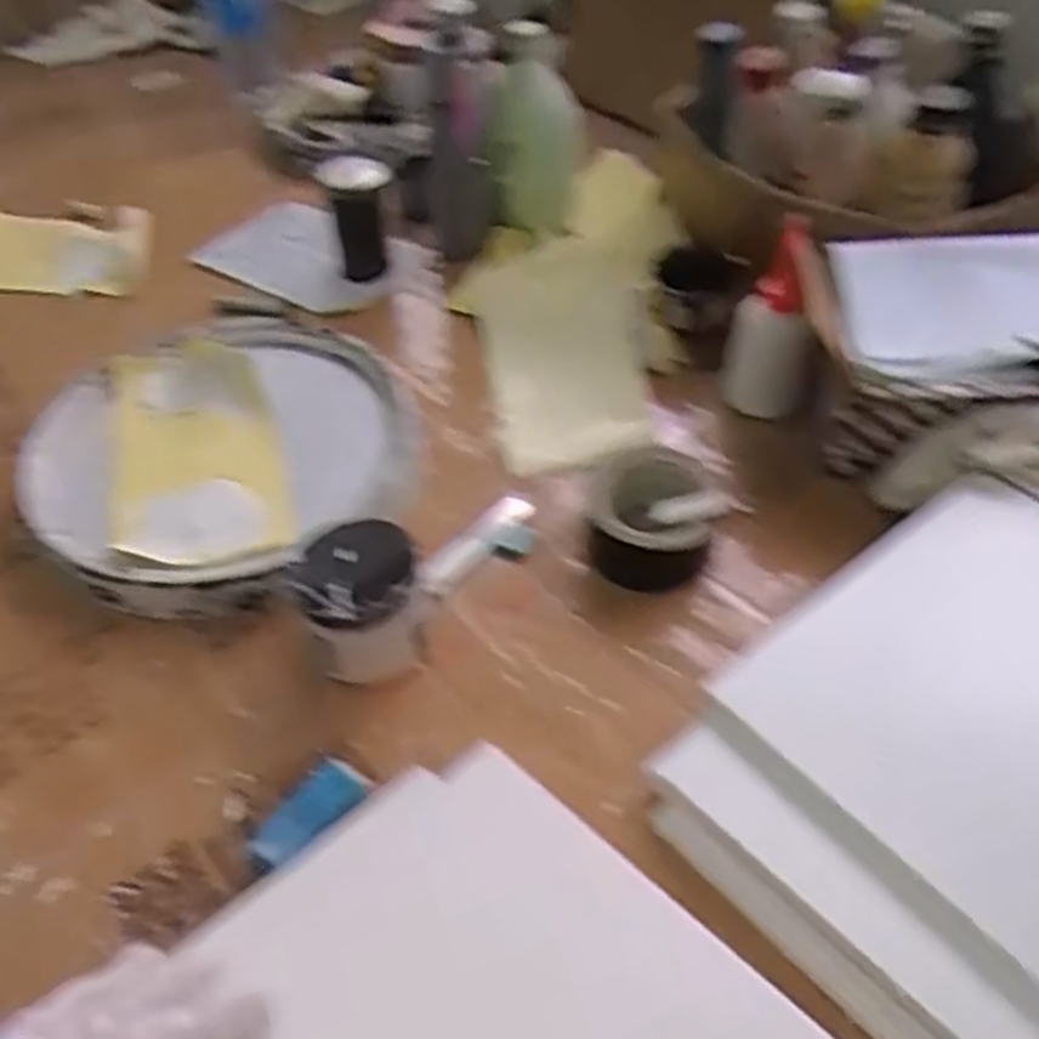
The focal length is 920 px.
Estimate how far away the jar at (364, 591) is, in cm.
60.6
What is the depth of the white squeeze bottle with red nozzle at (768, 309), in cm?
72.1
